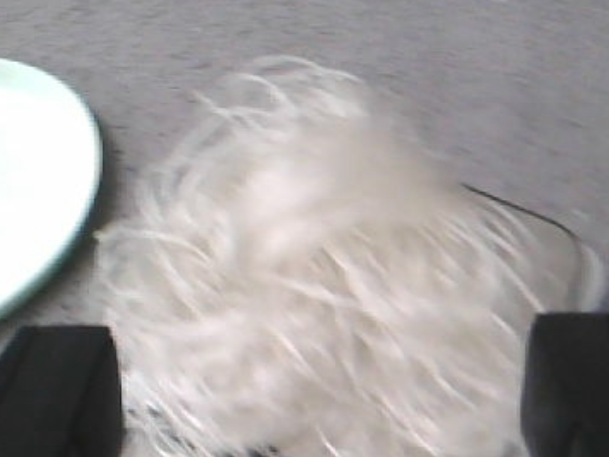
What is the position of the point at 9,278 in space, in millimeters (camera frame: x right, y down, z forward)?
(-135, 22, 390)

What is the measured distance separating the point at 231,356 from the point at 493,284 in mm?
90

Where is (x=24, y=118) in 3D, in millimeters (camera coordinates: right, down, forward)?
(-150, -59, 449)

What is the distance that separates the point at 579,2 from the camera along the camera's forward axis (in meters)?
0.50

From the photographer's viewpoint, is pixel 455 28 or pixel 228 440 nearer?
pixel 228 440

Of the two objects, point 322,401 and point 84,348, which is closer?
point 84,348

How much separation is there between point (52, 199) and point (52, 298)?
0.180ft

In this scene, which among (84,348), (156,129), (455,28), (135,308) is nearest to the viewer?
(84,348)

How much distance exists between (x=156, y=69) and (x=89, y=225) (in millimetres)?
112

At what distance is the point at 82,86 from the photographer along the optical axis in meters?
0.47

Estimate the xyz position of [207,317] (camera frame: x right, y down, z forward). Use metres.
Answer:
(-0.033, 0.030, 0.288)

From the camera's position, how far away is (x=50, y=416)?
0.09 metres

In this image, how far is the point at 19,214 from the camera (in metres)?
0.41

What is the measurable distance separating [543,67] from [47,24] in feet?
0.97

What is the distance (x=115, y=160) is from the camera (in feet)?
1.43

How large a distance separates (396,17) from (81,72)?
18.8 cm

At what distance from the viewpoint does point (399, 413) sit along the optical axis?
28.4 cm

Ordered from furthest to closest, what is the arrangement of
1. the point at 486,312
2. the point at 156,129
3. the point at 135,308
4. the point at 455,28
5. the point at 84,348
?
the point at 455,28
the point at 156,129
the point at 135,308
the point at 486,312
the point at 84,348

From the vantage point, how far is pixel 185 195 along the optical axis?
32.4cm

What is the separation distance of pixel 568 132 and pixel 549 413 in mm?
359

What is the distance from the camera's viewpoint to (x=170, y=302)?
29.9 cm

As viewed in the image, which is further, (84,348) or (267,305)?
(267,305)

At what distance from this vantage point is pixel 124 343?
318 millimetres
